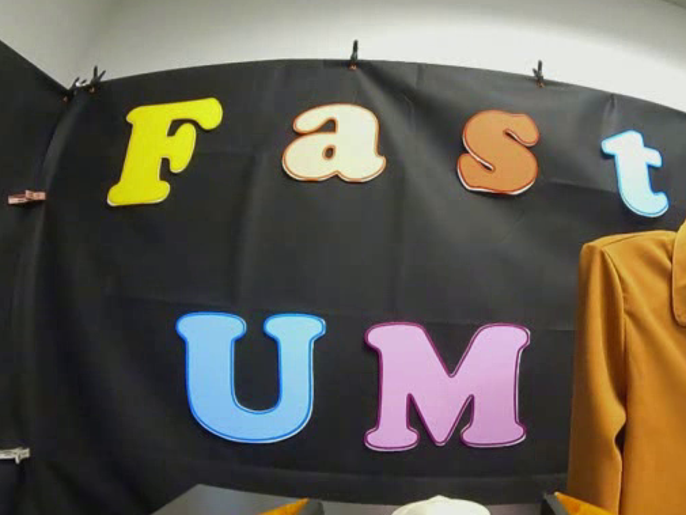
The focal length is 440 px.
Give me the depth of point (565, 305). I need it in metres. 0.910m
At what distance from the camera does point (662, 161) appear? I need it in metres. 1.014m
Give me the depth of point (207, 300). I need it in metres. 0.936m
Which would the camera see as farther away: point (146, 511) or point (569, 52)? Point (569, 52)
